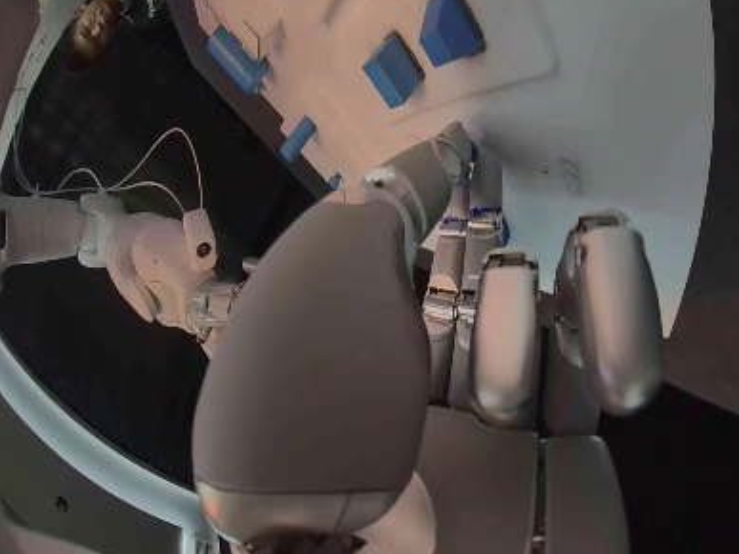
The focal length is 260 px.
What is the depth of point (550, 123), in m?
0.094
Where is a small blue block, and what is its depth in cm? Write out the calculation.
Pixel: (390, 69)
Endpoints: (379, 50), (409, 94)
Size in pixels = sqrt((409 - 379)^2 + (94 - 50)^2) = 53 px
Real size: about 2.1 cm
Distance from the camera = focal length * real size / size in pixels = 260 * 2.1 / 53 = 10.3 cm
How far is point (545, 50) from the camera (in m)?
0.070
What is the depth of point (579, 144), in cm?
9.1
